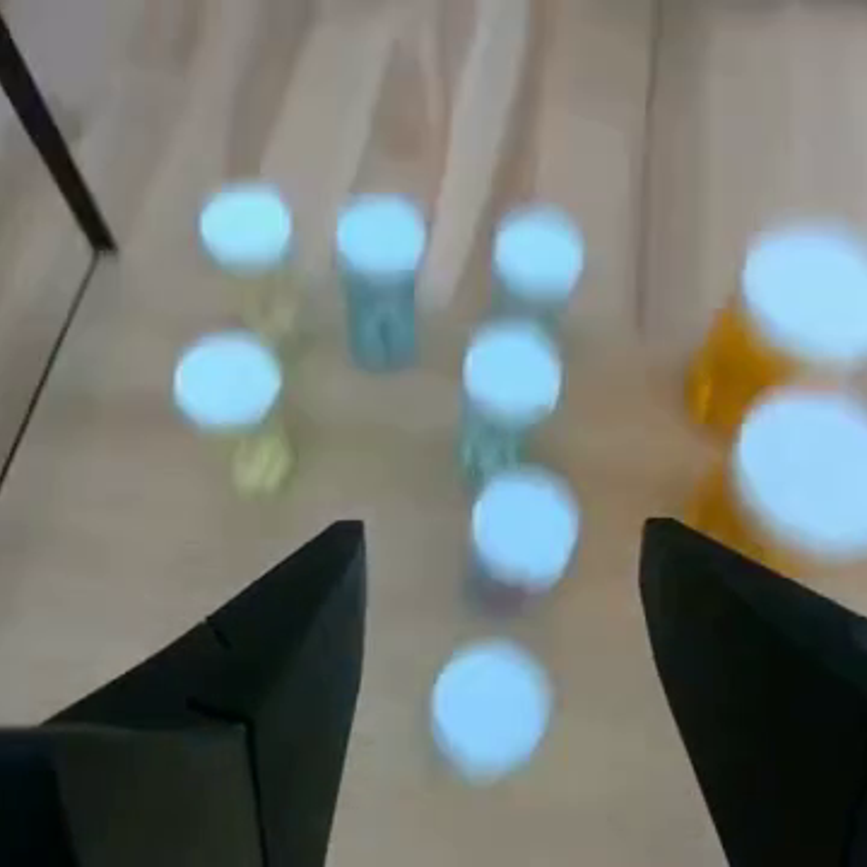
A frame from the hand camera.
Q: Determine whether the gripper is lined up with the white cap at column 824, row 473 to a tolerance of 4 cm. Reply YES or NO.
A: NO
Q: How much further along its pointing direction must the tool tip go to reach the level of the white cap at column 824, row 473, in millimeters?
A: The forward distance from the fingertips along the tool axis to the white cap at column 824, row 473 is 86 mm.
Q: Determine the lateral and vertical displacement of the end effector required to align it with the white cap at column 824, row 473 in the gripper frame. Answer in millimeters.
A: The sideways and vertical offset from the gripper's axis to the white cap at column 824, row 473 is 85 mm right and 24 mm down.
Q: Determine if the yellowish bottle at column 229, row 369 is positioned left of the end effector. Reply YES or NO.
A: YES
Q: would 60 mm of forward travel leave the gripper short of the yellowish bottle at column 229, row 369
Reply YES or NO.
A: YES
